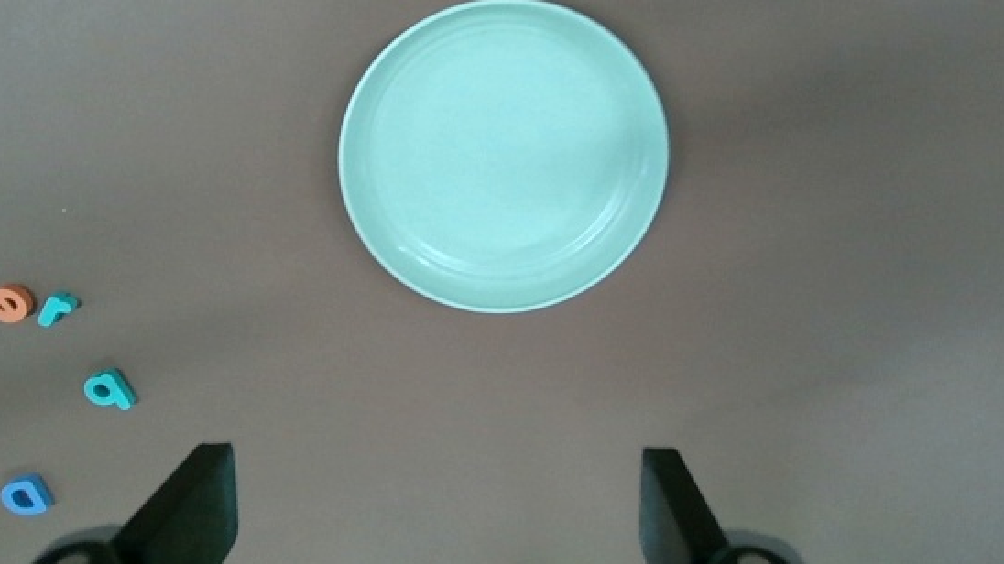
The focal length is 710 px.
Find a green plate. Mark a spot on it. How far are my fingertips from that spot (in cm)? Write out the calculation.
Where the fingertips would meet: pixel (445, 465), depth ≈ 16.4 cm
Green plate: pixel (504, 152), depth ≈ 44.6 cm
Forward = object depth - fingertip depth = 44.6 - 16.4 = 28.2 cm
Right of the fingertips ≈ 1.9 cm
Down from the fingertips ≈ -9.4 cm
Total distance = sqrt(forward^2 + right^2 + down^2) = sqrt(28.2^2 + 1.9^2 + (-9.4)^2) = 29.8 cm
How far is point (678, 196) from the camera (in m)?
0.47
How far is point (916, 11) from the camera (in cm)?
42.7
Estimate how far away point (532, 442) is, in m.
0.54
